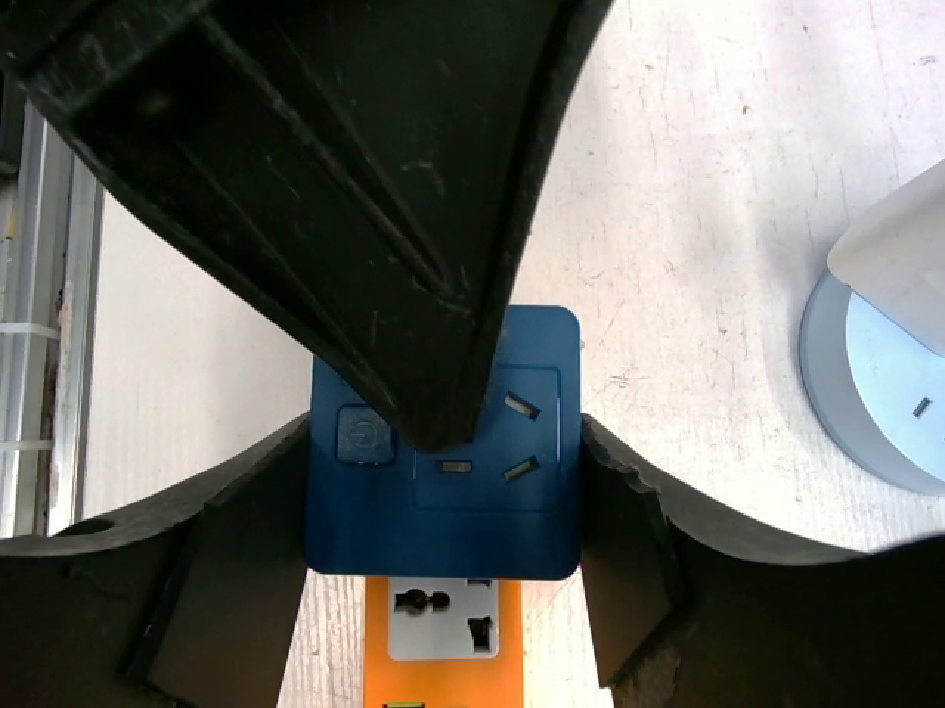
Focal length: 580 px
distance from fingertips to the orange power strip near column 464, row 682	3 inches
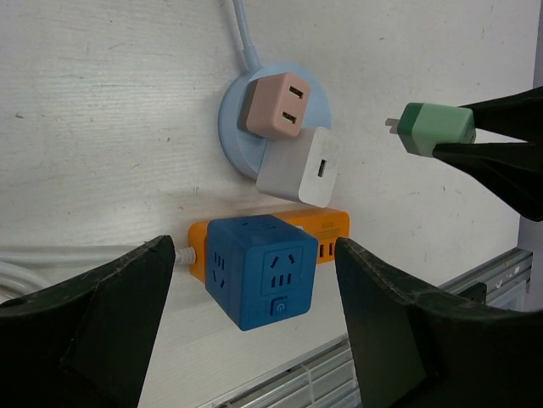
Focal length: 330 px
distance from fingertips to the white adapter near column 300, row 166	4 inches
